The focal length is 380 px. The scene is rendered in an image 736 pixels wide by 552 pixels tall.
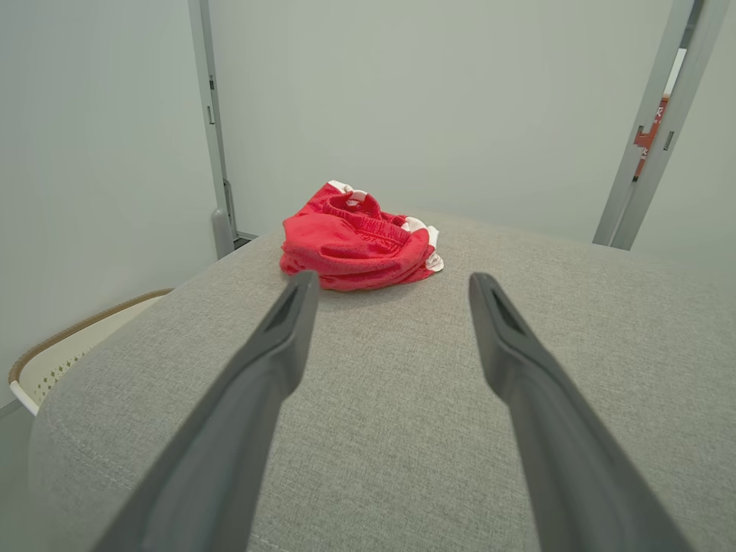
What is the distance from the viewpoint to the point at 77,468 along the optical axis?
25.6cm

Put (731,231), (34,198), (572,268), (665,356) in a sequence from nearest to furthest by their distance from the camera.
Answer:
(665,356) < (572,268) < (34,198) < (731,231)

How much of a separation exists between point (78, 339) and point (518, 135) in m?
0.941

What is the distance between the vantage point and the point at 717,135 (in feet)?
2.070

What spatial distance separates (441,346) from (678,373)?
190mm

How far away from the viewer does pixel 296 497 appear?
228 mm

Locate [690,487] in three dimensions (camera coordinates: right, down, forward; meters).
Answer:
(0.198, 0.131, 0.218)

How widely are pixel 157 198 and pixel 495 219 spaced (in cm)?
72.6

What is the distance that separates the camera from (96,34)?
54.9 cm

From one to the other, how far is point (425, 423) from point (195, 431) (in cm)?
22.0

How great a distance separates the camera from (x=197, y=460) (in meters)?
0.060

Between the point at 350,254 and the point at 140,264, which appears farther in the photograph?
the point at 140,264

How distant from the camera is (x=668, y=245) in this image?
0.746 m

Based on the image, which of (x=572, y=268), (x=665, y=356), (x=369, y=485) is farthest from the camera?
(x=572, y=268)

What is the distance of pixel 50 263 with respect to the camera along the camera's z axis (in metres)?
0.598

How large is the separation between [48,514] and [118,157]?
1.879 feet

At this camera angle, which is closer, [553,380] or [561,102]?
[553,380]

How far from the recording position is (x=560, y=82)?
2.266ft

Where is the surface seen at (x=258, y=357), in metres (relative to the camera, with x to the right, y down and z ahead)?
(-0.022, 0.017, 0.078)

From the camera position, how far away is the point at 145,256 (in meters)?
0.750

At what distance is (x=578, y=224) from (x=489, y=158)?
244 mm

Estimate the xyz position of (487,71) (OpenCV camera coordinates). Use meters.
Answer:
(0.242, -0.415, 0.729)

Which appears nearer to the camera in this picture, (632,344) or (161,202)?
(632,344)
